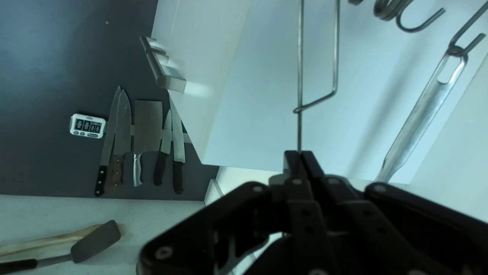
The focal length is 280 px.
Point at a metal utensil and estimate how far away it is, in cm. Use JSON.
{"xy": [148, 109], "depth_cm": 83.5}
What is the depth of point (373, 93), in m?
0.304
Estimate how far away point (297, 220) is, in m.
0.093
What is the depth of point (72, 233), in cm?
72.7
